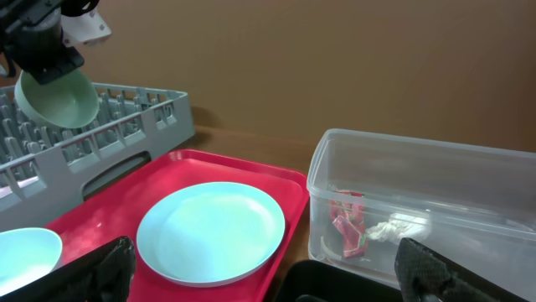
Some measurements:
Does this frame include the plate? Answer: yes
